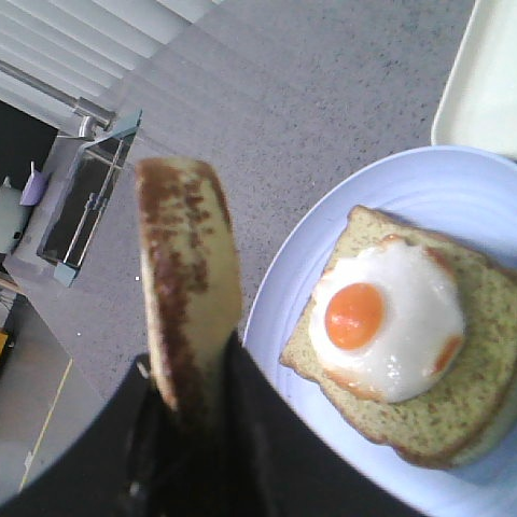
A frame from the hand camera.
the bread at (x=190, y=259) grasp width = 2 cm
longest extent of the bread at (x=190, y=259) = 6 cm
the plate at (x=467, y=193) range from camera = 28 cm
